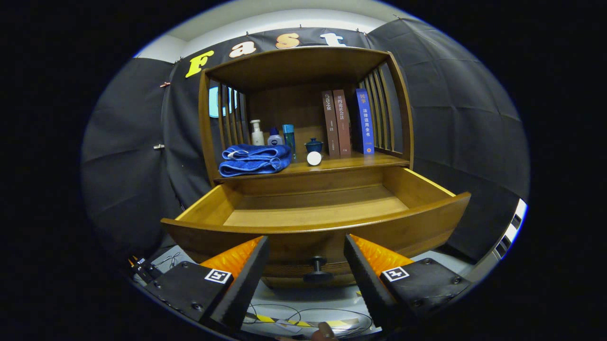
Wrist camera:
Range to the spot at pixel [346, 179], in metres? 0.485 metres
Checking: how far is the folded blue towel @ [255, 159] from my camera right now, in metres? 0.369 metres
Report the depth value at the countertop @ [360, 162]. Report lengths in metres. 0.391 metres
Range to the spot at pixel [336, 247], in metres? 0.158 metres
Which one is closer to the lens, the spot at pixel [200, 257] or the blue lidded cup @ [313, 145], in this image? the spot at pixel [200, 257]
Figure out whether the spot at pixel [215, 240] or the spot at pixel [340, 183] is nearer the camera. the spot at pixel [215, 240]
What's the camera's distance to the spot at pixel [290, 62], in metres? 0.350 metres
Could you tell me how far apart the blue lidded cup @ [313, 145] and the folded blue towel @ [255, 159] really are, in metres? 0.264 metres
